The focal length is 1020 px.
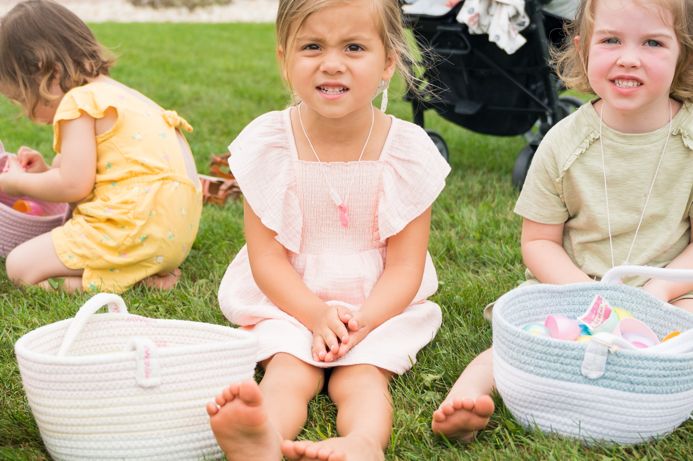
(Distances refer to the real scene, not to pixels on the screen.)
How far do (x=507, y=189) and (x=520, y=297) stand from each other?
1813mm

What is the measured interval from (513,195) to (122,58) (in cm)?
347

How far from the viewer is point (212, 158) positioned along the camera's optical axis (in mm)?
4142

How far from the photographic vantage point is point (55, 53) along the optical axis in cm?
308

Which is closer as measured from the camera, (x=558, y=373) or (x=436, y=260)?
(x=558, y=373)

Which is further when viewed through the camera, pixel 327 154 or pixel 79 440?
pixel 327 154

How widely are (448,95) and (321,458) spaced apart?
2562mm

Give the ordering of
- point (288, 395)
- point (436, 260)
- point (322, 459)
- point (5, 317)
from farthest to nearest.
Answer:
point (436, 260)
point (5, 317)
point (288, 395)
point (322, 459)

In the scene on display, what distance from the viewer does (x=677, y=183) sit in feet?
8.71

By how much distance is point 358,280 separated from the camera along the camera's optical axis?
261cm

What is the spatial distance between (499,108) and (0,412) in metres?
2.50

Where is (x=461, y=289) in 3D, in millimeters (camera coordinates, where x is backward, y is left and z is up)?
(-3053, -328, -168)

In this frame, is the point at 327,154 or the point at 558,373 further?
the point at 327,154

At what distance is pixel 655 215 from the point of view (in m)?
2.68

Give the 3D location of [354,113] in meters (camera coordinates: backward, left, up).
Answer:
(-2.60, -0.02, 0.30)

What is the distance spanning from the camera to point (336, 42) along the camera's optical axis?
2411 millimetres

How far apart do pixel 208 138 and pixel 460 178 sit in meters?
1.19

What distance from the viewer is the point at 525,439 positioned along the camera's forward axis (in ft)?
7.18

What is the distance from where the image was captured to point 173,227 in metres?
3.08

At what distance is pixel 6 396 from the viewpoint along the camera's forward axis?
229 centimetres

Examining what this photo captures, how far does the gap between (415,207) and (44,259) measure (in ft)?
3.99

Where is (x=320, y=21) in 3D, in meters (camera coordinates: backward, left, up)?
(-2.39, 0.06, 0.49)

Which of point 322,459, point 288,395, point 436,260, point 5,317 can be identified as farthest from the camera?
point 436,260
